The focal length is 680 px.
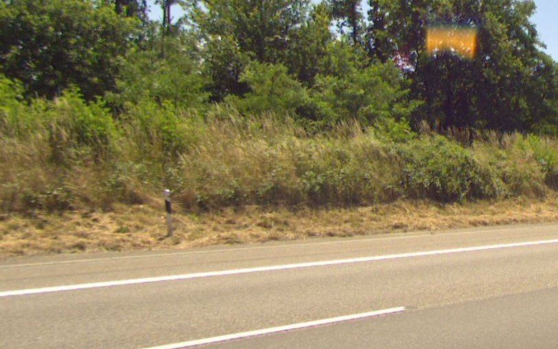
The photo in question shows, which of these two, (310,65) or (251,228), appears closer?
(251,228)

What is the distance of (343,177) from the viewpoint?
19.5m

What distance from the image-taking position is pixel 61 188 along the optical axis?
15.4m

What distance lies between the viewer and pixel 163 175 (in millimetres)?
17130

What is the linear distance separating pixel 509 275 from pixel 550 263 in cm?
156

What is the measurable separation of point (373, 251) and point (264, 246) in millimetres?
2511

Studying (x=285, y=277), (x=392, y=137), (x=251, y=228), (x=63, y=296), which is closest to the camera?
(x=63, y=296)

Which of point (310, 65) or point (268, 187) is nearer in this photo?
point (268, 187)

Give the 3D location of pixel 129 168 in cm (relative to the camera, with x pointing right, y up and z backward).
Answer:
(-336, 14, -1657)

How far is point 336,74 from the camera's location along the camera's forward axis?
3069 cm

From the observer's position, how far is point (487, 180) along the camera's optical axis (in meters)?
22.3

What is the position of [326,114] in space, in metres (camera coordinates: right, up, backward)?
(2.01, 2.38, -28.03)

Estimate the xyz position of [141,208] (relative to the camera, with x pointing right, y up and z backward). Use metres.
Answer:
(-2.94, -0.73, -15.78)

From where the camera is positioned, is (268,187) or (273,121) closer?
(268,187)

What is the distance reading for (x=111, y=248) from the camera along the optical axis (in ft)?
45.2

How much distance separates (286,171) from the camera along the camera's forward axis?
18.4 m

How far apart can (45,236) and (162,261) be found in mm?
2989

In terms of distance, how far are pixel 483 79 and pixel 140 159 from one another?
1996cm

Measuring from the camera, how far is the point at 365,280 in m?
9.40

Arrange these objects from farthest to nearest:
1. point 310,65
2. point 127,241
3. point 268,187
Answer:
point 310,65
point 268,187
point 127,241

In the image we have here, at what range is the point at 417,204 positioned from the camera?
19.7 m

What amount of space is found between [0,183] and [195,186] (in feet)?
13.4

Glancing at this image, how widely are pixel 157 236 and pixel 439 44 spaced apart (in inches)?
886
